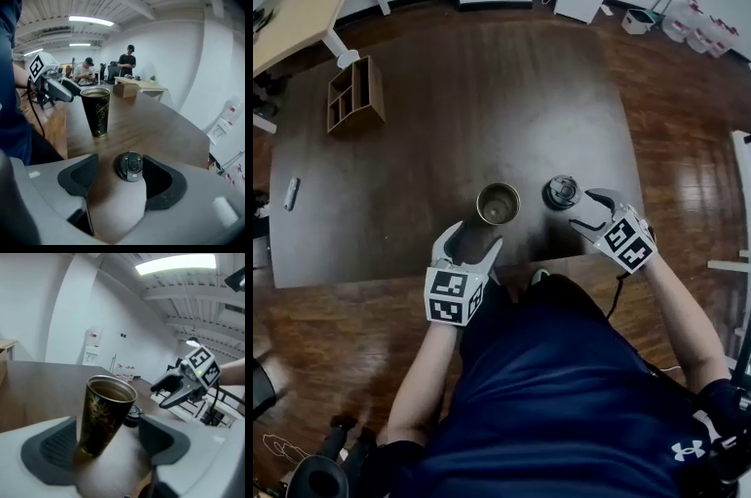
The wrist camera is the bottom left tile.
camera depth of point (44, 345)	49.0 inches
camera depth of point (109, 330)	81.8 inches
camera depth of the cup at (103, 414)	4.9 inches
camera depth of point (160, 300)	94.9 inches
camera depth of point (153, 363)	158.8 inches
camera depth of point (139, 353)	124.3 inches
